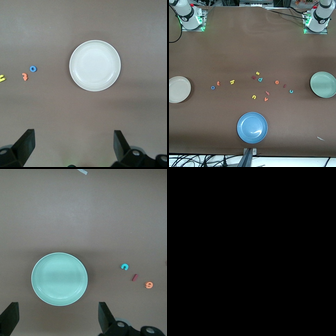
the green plate seen at (59,279) depth value (millimeters) = 494
